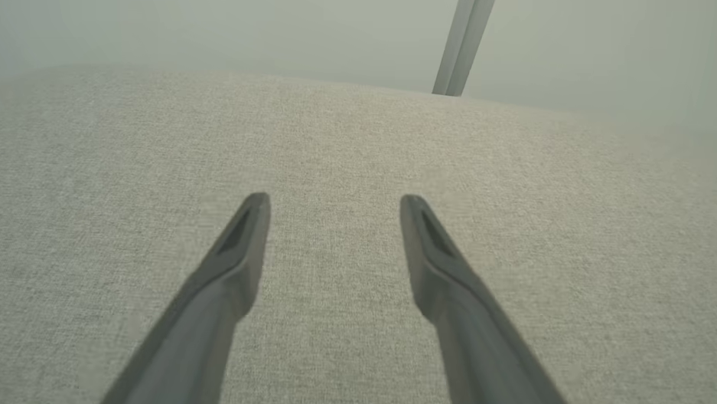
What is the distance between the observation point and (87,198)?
22.6 cm

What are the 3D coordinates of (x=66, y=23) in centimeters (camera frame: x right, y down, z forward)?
(-56.2, -34.4, 63.8)

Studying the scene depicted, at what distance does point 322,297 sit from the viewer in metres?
0.20

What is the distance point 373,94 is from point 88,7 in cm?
60.5

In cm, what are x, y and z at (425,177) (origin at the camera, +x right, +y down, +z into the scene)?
(5.3, -2.0, 30.0)

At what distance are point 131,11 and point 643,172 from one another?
817 millimetres

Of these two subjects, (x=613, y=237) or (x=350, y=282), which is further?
(x=613, y=237)

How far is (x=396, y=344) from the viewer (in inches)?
7.62

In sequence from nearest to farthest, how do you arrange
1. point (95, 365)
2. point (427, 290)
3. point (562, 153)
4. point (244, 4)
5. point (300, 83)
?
point (427, 290), point (95, 365), point (562, 153), point (300, 83), point (244, 4)

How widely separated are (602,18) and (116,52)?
0.96 m

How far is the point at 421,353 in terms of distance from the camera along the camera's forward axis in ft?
0.63

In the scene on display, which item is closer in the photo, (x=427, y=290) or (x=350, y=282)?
(x=427, y=290)

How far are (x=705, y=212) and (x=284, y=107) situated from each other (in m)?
0.39

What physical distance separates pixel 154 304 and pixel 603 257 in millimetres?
281

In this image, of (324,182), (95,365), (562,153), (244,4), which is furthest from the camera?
(244,4)

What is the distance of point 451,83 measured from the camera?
0.80 meters

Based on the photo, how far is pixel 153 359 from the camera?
6.1 centimetres

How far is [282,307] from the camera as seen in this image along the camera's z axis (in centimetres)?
19.6

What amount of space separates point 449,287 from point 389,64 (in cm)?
73.7

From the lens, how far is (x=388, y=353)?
190mm

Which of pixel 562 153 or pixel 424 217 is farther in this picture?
pixel 562 153

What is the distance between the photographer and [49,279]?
181mm

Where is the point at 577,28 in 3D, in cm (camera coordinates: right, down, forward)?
(43.5, -34.5, 75.1)
